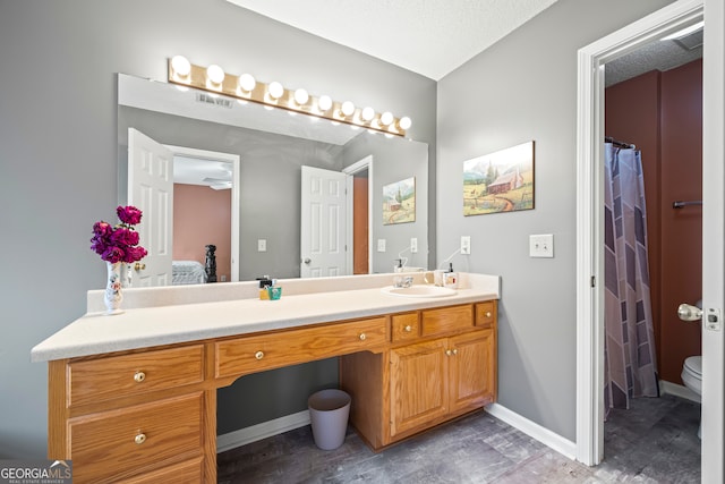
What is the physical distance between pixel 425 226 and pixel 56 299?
6.93 ft

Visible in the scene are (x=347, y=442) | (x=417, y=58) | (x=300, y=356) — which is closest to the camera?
(x=300, y=356)

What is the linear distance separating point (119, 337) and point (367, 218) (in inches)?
58.7

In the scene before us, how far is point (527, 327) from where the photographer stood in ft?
6.08

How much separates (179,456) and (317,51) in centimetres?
214

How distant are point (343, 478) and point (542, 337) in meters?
1.28

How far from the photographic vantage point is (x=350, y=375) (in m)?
1.90

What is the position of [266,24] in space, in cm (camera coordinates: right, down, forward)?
(-54, -124, 179)

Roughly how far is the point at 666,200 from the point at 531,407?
1.87 m

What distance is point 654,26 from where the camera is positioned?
1344mm

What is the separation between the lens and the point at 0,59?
1.28 metres

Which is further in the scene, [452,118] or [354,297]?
[452,118]

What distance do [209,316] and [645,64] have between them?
3.22 meters

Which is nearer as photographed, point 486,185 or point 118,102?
point 118,102

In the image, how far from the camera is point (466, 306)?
1.84 m

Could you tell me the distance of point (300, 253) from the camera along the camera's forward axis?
1.89 meters

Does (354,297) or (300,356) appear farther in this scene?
(354,297)

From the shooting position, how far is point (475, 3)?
169 cm

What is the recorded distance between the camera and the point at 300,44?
74.6 inches

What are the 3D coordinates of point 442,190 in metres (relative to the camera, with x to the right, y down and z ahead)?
(0.61, -0.39, 2.41)

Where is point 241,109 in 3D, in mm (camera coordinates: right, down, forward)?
(-670, -736, 1748)

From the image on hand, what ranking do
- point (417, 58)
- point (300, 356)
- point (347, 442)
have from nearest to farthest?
point (300, 356) < point (347, 442) < point (417, 58)

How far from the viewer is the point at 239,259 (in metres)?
1.72
